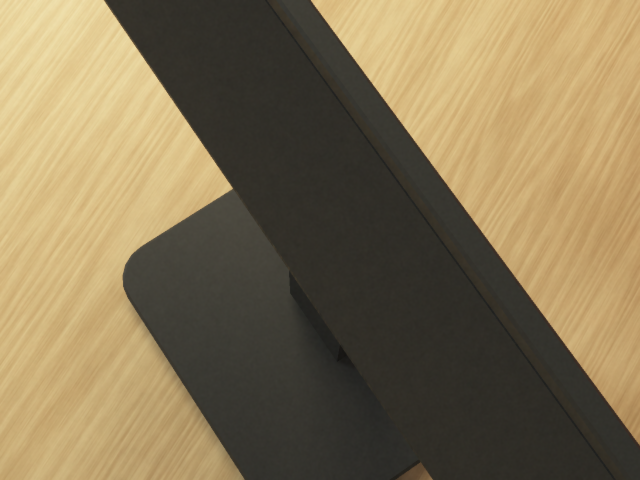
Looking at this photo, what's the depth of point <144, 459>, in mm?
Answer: 729
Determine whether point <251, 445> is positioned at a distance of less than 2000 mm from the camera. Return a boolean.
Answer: true
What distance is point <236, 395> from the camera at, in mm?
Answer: 731
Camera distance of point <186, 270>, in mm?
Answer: 752
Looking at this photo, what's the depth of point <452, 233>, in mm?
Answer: 296
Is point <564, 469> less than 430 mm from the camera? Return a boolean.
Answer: true
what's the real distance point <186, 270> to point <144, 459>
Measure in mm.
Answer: 125
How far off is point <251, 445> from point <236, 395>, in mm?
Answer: 33
